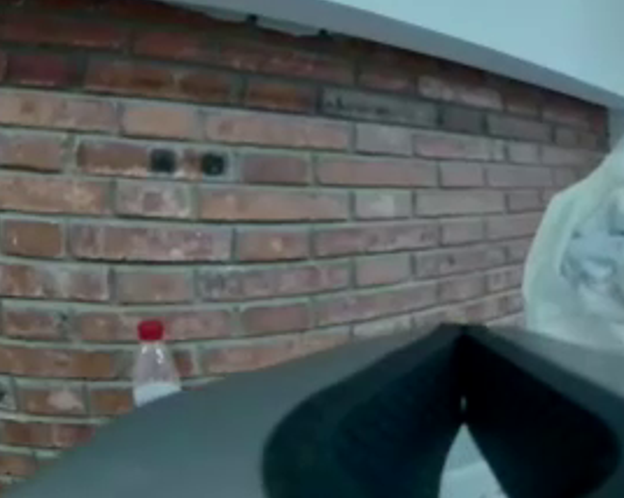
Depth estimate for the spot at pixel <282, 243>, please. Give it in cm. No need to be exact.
59cm
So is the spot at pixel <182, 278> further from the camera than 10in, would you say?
Yes
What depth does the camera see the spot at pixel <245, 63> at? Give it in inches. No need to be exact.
21in
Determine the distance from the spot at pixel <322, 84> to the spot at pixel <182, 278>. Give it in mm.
373mm
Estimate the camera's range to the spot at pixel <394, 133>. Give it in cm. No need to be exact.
60cm
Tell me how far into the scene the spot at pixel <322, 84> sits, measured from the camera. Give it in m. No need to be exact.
0.56m
